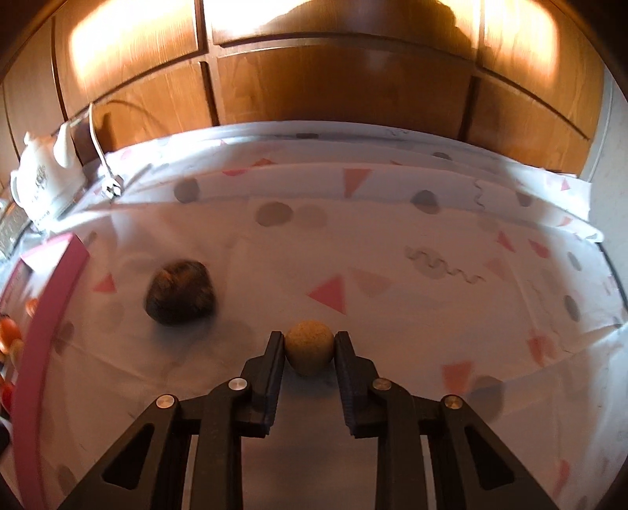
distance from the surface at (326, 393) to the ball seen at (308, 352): 26 millimetres
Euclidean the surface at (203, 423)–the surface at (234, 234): 150 millimetres
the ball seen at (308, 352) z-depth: 108 millimetres
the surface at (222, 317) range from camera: 141 millimetres
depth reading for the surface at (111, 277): 156 millimetres
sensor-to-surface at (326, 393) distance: 112 millimetres
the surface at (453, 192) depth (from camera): 199 millimetres
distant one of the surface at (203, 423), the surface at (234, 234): the surface at (234, 234)
